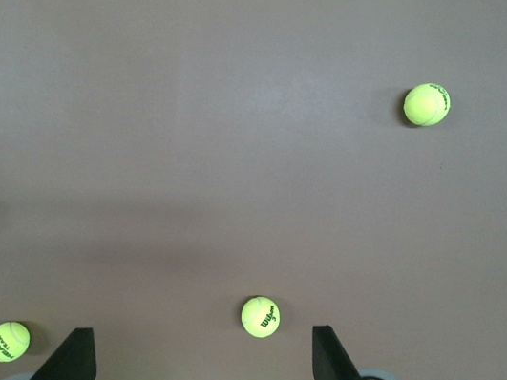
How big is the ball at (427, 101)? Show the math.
Real size: about 6.6 cm
Endpoints: (427, 83), (427, 125)
Size in pixels = 125 - 83 = 42 px
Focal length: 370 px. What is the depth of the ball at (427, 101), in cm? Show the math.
Distance from the camera = focal length * real size / size in pixels = 370 * 6.6 / 42 = 58.1 cm
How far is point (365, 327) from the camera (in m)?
0.70
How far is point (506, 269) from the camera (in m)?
0.68
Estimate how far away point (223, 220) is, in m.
0.67
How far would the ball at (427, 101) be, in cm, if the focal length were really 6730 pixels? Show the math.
Distance from the camera = focal length * real size / size in pixels = 6730 * 6.6 / 42 = 1057.6 cm
